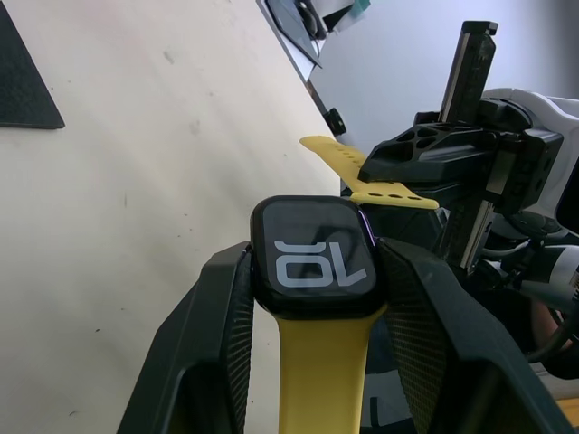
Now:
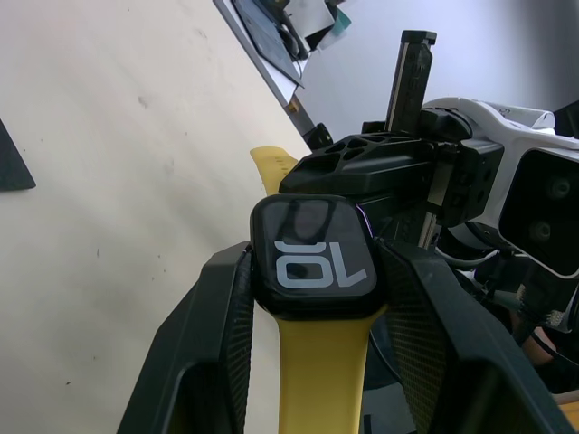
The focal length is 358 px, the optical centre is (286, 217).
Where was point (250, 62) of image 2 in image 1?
[272, 34]
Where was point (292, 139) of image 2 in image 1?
[312, 116]
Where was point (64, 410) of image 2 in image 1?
hidden
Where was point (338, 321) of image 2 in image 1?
on the gripper
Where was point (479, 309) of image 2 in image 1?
on the gripper
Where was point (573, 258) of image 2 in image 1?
out of view
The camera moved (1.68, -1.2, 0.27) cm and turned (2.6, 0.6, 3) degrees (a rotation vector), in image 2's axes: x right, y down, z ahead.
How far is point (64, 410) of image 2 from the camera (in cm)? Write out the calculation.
Match in image 1: hidden, so can't triangulate
Estimated depth ≈ 12.1 cm
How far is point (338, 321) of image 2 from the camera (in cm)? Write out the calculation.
Match in image 1: it moves with the camera, so can't triangulate
Estimated depth ≈ 8.5 cm
